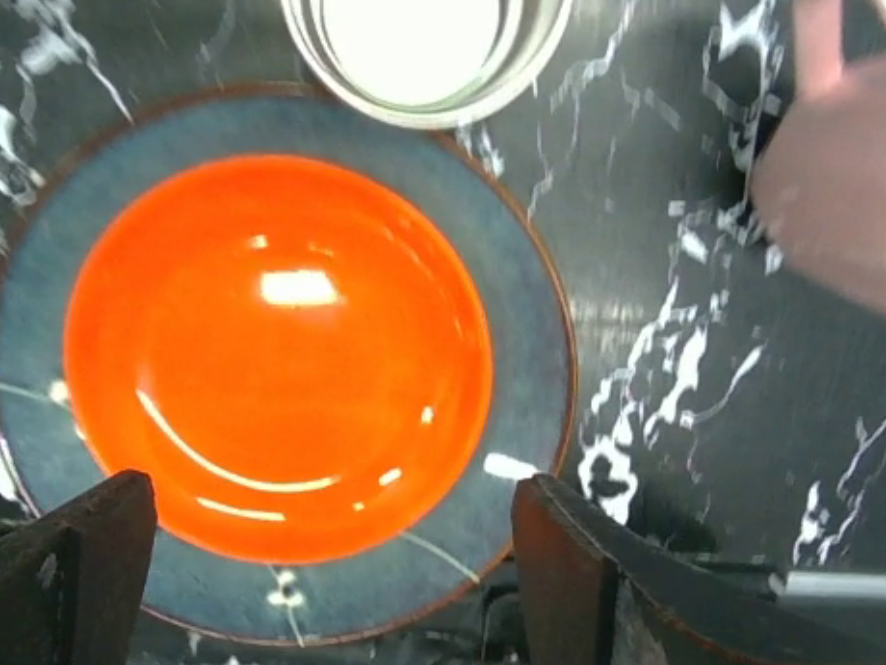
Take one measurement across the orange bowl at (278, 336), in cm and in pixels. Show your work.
Actual size: about 15.3 cm
Edges: (122, 210), (435, 504)
Apparent size = sqrt((435 - 122)^2 + (504 - 210)^2) = 429 px
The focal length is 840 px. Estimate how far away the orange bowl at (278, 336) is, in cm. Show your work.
Depth = focal length * actual size / apparent size = 840 * 15.3 / 429 = 30.0 cm
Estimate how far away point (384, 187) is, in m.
0.28
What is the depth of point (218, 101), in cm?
26.8
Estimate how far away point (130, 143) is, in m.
0.27
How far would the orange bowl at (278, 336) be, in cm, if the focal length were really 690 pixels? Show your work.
Depth = focal length * actual size / apparent size = 690 * 15.3 / 429 = 24.6 cm
